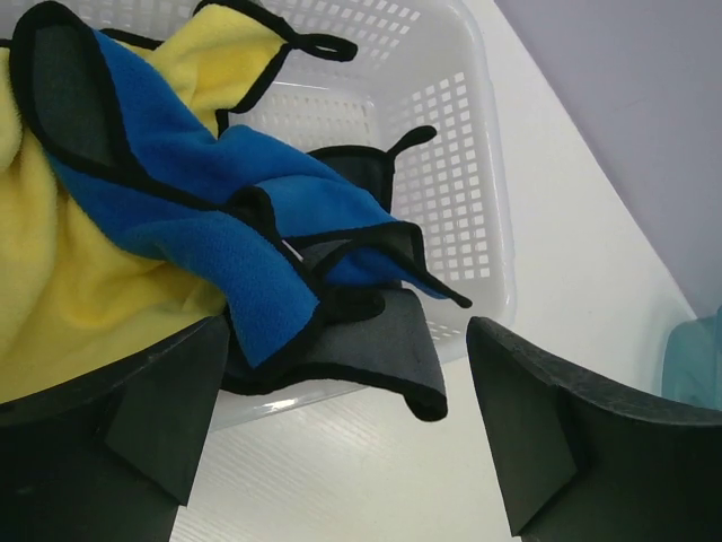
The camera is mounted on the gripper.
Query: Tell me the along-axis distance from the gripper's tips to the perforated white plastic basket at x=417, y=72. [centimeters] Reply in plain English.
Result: The perforated white plastic basket is 26.4 cm ahead.
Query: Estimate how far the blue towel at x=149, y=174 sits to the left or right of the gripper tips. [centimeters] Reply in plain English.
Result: Should be 11.5 cm left.
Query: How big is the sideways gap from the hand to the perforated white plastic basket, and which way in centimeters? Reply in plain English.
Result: Roughly 5.0 cm right for the perforated white plastic basket.
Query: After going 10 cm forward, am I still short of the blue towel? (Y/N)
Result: Y
